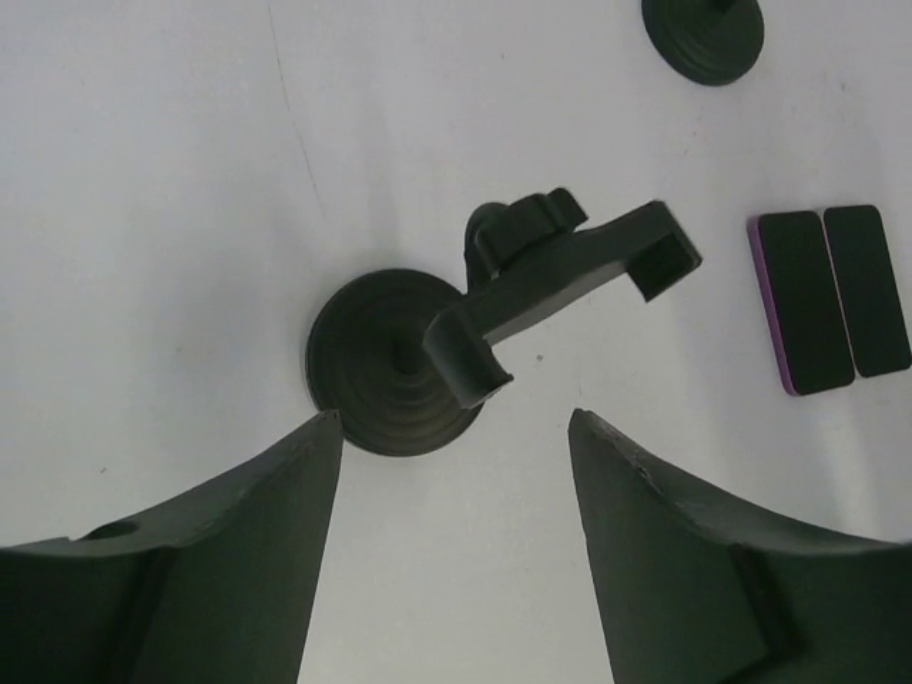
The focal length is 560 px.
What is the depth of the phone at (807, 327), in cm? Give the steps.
Physical span ≈ 14.4 cm
Edge pixels: (782, 214), (821, 390)
Apparent span = sqrt((821 - 782)^2 + (390 - 214)^2) = 180 px
Distance from the camera = focal length * physical span / apparent span = 560 * 14.4 / 180 = 44.8 cm
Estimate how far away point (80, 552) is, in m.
0.06
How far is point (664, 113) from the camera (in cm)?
43.5
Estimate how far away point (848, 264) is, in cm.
46.0
